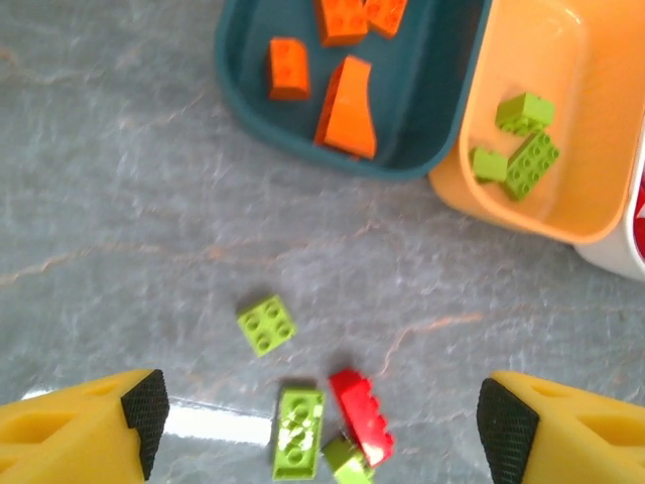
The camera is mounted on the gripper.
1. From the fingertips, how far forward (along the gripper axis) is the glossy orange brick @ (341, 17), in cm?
26.1
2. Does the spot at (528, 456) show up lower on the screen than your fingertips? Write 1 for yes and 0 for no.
1
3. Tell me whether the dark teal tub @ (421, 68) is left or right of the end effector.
right
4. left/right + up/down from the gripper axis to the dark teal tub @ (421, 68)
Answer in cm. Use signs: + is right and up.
[7.9, 6.0]
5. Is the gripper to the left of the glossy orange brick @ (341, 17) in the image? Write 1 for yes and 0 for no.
1
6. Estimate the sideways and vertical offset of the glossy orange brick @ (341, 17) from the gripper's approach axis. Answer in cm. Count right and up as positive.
[1.2, 9.5]
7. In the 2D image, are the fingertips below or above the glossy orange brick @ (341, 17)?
below
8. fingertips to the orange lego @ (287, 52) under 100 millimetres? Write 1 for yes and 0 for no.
0
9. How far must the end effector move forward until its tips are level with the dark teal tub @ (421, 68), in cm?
28.1
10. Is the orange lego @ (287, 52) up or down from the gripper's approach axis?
up
